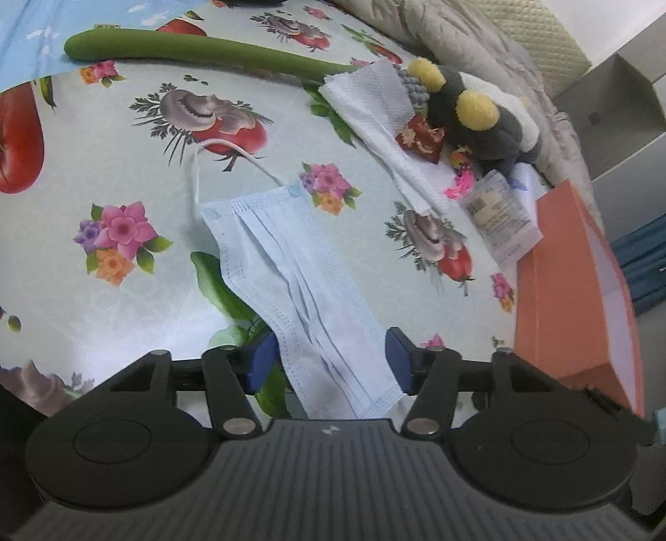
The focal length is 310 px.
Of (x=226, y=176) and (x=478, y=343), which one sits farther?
(x=478, y=343)

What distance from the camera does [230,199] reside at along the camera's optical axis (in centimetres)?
19.8

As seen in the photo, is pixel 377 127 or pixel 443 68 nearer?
pixel 377 127

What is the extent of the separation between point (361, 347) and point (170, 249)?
0.142 metres

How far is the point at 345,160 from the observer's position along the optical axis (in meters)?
0.297

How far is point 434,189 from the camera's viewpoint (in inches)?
13.04

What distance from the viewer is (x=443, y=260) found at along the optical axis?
31.0 cm

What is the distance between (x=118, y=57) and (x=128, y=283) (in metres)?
0.234

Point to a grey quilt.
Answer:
(478,37)

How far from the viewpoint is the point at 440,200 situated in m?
0.332

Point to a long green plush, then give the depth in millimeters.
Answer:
(200,52), 238 millimeters

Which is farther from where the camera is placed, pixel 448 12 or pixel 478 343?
pixel 448 12

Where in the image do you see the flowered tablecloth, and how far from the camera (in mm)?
[104,145], 172 mm

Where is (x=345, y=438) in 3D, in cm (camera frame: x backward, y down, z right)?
(-5.5, 3.5, 0.2)

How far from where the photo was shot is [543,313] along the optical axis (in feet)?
1.021

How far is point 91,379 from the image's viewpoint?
4.59 inches

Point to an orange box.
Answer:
(570,291)

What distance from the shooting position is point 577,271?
0.293 meters

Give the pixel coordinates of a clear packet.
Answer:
(499, 217)

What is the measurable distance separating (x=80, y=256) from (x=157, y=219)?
0.191ft

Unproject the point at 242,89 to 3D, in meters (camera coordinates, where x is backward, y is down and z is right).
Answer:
(-0.268, -0.173, -0.090)

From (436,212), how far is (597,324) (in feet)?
0.734

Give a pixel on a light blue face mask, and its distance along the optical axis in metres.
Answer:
(291, 271), 0.203 metres
